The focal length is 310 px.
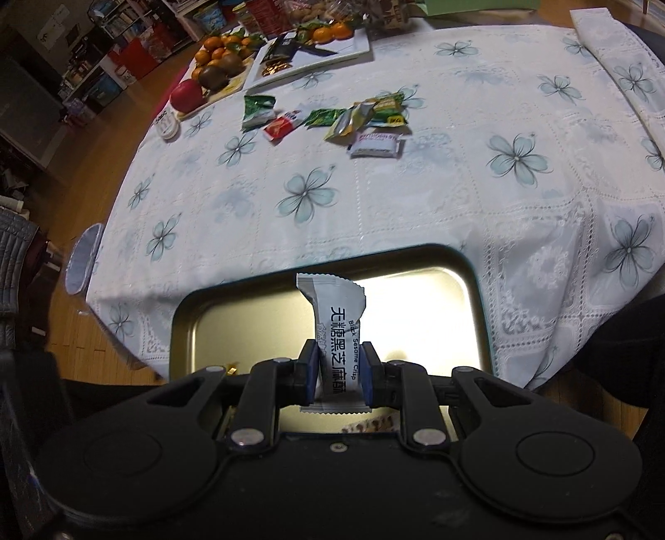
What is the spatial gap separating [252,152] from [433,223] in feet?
0.947

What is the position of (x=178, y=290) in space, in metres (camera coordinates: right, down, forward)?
(-0.215, 0.024, 0.372)

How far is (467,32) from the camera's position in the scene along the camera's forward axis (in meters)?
0.406

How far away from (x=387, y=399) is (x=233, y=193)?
378mm

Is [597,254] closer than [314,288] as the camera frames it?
No

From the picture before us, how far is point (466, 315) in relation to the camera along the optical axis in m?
0.246

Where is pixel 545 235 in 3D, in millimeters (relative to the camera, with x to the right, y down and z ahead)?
(196, -36, 252)

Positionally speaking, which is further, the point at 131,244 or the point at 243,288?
the point at 131,244

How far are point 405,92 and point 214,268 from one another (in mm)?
351

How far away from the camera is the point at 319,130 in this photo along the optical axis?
396 mm

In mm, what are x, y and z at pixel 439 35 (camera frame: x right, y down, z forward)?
(177, -428, 419)

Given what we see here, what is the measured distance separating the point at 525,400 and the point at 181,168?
1.892ft

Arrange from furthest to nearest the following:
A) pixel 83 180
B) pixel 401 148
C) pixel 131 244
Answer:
pixel 83 180, pixel 131 244, pixel 401 148

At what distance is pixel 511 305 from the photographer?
255 mm

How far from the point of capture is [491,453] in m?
0.047

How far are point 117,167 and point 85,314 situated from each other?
1123 mm

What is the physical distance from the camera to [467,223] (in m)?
0.277

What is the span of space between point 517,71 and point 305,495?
20.63 inches

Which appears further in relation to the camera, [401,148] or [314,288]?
[401,148]

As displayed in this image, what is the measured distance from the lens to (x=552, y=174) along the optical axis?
0.878 ft

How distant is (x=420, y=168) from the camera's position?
12.68 inches

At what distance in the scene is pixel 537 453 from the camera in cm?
4.4

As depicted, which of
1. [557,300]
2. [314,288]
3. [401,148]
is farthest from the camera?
[401,148]
